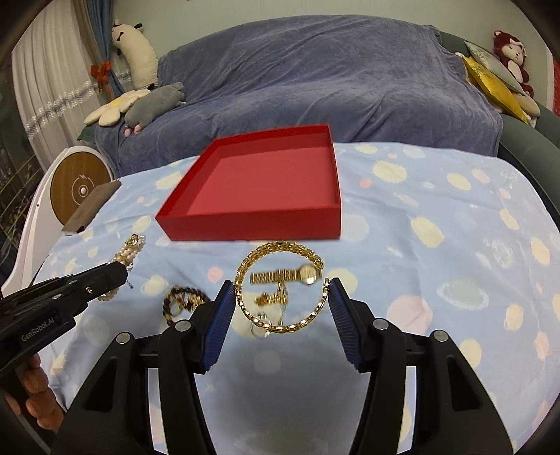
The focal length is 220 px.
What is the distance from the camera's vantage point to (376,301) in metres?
0.185

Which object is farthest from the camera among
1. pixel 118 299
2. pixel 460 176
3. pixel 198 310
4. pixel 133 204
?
pixel 133 204

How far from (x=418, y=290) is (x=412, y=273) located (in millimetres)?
21

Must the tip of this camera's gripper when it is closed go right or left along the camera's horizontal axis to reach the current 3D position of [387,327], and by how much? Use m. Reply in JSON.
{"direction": "right", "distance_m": 0.042}

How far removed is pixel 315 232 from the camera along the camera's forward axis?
0.779 feet

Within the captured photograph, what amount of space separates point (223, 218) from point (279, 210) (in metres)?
0.066

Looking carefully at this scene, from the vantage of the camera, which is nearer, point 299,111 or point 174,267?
point 174,267

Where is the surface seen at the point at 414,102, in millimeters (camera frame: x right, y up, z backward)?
(545, 507, -640)

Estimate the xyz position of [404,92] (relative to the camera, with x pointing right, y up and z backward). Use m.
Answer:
(0.539, 0.583, -0.683)

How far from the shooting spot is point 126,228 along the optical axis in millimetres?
337

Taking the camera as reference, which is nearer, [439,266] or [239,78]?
[439,266]

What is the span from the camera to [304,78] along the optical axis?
0.923 m

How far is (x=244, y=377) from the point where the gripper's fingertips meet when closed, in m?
0.105

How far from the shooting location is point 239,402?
13.8 cm

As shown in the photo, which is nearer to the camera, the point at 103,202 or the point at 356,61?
the point at 103,202

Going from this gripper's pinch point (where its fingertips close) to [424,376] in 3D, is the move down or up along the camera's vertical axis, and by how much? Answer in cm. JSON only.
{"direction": "down", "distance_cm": 1.8}

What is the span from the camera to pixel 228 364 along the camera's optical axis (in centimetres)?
16.5

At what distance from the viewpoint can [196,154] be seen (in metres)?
0.909

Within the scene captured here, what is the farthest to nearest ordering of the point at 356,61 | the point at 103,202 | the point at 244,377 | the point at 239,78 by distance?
1. the point at 239,78
2. the point at 356,61
3. the point at 103,202
4. the point at 244,377

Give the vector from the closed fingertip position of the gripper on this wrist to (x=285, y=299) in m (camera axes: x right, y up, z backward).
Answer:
(0.004, -0.035, -0.077)

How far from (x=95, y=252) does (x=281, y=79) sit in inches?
44.40

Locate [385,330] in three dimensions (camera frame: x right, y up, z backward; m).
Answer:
(0.041, -0.040, -0.069)

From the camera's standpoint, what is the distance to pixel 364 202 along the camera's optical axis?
281 mm

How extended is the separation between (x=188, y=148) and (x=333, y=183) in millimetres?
828

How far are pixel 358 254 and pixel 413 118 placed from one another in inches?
30.42

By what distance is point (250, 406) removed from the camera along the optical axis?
13.5cm

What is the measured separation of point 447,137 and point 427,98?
188mm
